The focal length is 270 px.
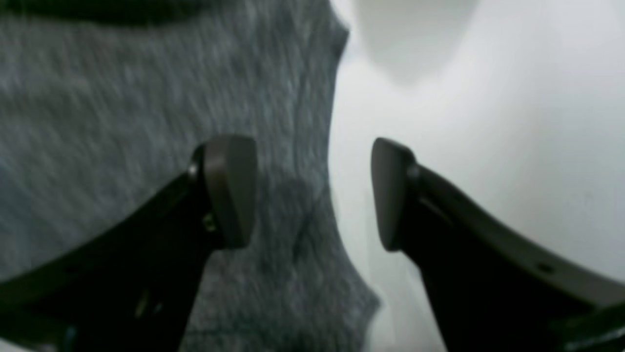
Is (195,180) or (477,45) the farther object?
(477,45)

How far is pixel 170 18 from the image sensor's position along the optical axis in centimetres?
13.5

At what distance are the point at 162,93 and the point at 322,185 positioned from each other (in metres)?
0.096

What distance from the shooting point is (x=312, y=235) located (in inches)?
5.88

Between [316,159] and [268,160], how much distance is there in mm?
26

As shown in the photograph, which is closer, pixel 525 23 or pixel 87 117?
pixel 87 117

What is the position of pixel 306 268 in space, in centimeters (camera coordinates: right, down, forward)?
(-0.4, 5.1, 14.7)

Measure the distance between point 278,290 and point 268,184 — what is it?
0.057m

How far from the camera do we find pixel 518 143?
0.594ft

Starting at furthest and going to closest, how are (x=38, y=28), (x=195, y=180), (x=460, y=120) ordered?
(x=460, y=120), (x=38, y=28), (x=195, y=180)

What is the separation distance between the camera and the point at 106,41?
0.419 feet

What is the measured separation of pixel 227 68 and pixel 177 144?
1.89 inches

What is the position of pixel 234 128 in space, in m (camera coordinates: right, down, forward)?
(-0.042, -0.026, 0.142)

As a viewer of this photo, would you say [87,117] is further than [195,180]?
Yes

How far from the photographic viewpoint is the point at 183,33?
0.137m

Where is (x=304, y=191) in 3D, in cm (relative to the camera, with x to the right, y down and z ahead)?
(-0.5, 0.9, 14.9)

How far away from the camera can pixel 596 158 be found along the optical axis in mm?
203

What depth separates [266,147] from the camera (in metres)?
0.144

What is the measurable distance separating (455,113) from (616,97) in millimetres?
165

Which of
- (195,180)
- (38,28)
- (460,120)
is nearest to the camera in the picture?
(195,180)

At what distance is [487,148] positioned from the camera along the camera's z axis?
0.173m

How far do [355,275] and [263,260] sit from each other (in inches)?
2.04

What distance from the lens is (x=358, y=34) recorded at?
156 millimetres
